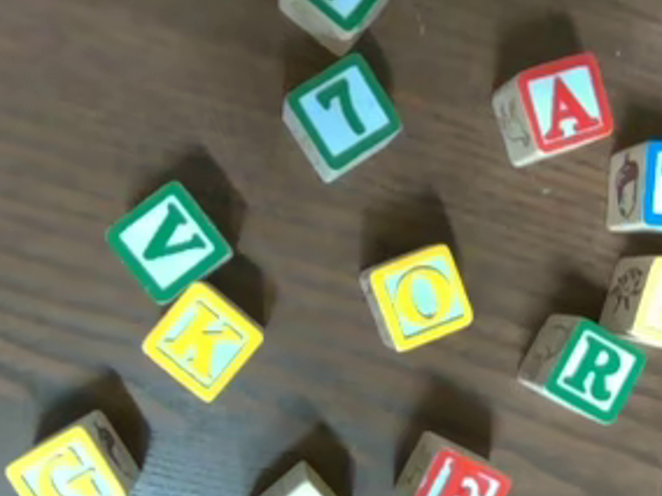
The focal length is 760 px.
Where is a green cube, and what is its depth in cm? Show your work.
Position in the image: (173, 248)
Endpoints: (139, 205), (197, 280)
Apparent span = √((197 − 139)² + (280 − 205)²) = 95 px
Real span ≈ 3.1 cm
Depth = focal length × real span / apparent span = 760 × 3.1 / 95 = 24.8 cm
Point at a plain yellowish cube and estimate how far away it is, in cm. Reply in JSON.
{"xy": [73, 478], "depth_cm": 25.1}
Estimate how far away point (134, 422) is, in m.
0.282
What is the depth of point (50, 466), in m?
0.250
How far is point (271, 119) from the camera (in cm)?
27.8
